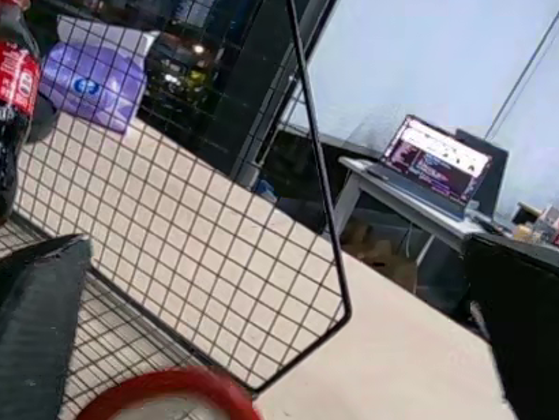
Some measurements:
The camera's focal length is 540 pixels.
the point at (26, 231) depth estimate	13.4in
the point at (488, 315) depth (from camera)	3.7in
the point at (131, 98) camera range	24.3in
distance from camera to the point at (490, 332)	3.6in
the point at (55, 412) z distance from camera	3.0in
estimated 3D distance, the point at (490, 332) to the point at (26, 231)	12.5in
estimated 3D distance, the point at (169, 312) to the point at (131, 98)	14.4in
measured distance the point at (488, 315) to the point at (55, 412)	2.8in
